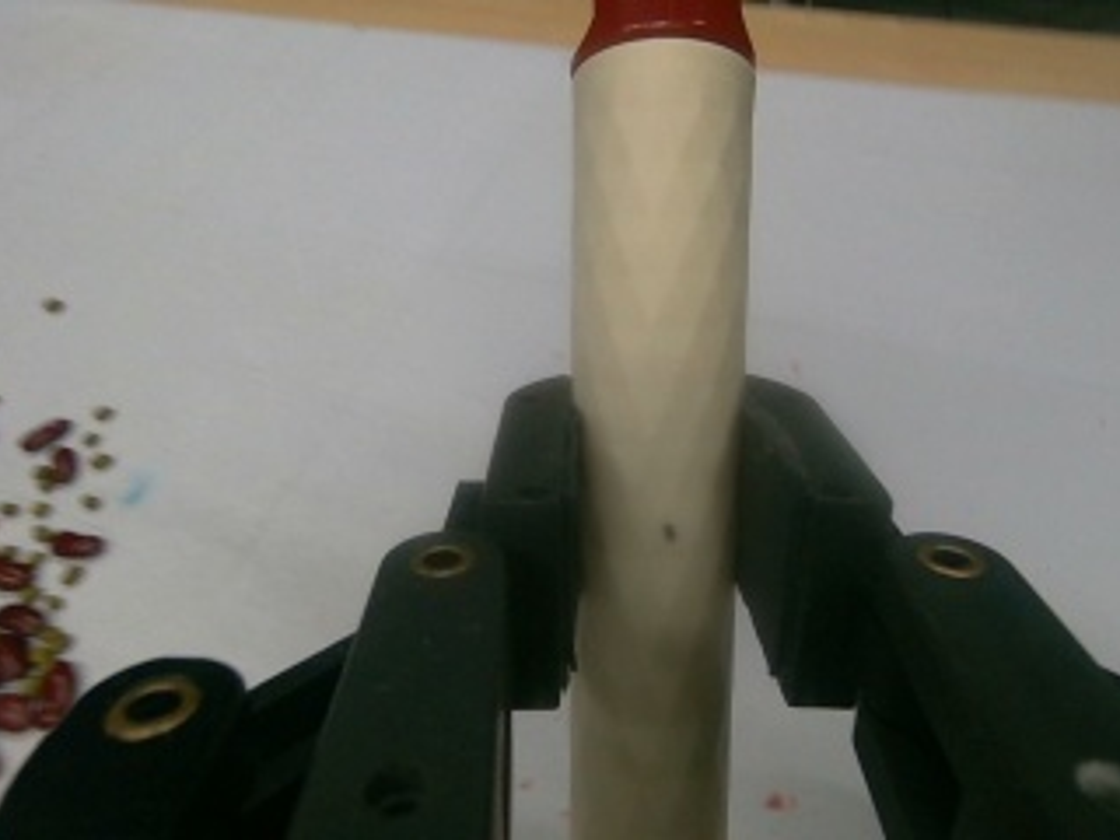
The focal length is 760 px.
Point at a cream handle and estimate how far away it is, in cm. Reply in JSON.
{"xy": [656, 351], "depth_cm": 8.8}
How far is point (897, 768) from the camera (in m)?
0.070
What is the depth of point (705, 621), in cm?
9.2
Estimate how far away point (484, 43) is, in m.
0.374
